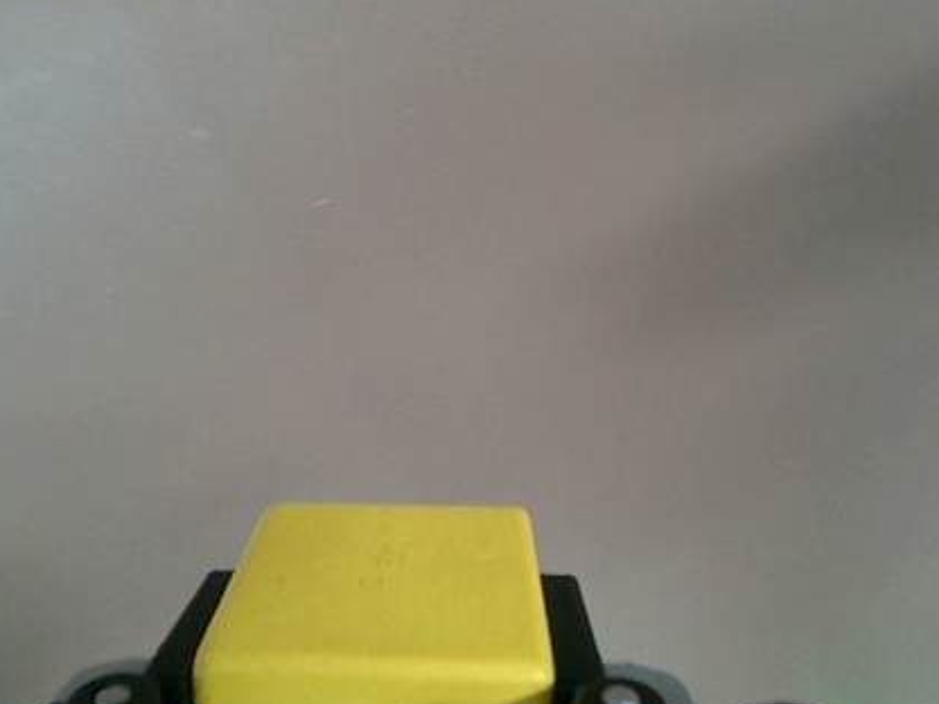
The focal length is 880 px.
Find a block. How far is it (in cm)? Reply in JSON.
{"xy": [375, 664], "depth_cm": 12.2}
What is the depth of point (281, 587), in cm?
13.7
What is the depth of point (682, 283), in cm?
47.0
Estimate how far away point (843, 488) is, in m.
0.51
